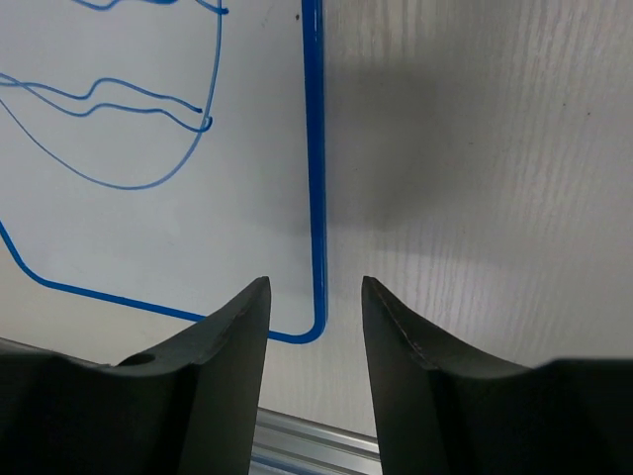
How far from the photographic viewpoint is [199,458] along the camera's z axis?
2.83 inches

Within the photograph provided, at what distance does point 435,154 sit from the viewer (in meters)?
0.136

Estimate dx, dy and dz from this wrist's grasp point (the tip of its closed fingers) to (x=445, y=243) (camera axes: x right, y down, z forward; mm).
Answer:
(52, -17, 4)

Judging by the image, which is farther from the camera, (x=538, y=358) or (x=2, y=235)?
(x=2, y=235)

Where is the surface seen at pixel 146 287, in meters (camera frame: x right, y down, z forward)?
(-0.101, 0.026, 0.227)

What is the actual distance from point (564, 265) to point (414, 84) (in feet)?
0.287

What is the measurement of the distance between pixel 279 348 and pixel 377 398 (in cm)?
11.4

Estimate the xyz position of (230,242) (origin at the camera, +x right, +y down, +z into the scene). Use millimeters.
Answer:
(-42, 0, 187)

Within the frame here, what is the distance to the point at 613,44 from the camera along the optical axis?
106 mm

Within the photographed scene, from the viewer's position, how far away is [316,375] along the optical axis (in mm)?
223

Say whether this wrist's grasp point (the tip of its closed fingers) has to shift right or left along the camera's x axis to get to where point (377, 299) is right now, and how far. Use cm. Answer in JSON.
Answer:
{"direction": "right", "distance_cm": 2.0}

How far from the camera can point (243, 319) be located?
0.103 m

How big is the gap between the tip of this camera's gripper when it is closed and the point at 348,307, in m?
0.043

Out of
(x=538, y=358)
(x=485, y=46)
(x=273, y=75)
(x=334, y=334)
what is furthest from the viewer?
(x=334, y=334)

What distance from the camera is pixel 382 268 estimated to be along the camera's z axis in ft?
0.555

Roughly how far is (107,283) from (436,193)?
203 millimetres

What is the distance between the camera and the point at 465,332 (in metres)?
0.174

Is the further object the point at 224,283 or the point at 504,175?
the point at 224,283

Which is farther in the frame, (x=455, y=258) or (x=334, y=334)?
(x=334, y=334)

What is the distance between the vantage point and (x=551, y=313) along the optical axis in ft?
0.511

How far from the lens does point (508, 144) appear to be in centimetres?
12.7

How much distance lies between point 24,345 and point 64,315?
0.282 feet

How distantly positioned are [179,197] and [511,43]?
0.476 feet

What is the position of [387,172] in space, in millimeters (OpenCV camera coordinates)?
(26, -26, 145)

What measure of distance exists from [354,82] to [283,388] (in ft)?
0.606

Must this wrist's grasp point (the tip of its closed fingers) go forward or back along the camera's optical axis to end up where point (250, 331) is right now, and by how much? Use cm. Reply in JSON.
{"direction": "back", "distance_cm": 3.8}

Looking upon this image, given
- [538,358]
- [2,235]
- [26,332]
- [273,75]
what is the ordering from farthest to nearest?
[26,332] → [2,235] → [538,358] → [273,75]
